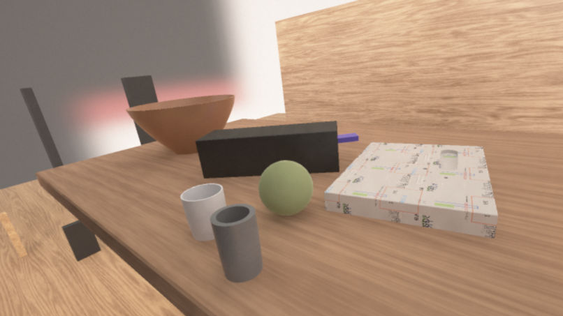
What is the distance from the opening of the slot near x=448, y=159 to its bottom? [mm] 5
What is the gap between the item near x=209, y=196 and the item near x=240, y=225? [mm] 40
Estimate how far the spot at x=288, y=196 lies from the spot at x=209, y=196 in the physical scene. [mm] 85
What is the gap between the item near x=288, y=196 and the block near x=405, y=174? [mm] 11
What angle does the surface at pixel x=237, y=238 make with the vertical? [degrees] 1
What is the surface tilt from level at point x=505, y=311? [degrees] 0
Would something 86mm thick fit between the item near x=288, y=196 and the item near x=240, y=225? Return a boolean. False
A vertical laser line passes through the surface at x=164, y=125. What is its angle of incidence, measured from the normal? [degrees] 60
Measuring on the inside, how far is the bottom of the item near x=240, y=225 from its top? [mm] 47
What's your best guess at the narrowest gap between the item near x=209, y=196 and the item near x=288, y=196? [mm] 34
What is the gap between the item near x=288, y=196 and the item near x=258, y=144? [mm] 80
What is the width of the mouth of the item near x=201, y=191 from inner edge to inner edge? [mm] 36
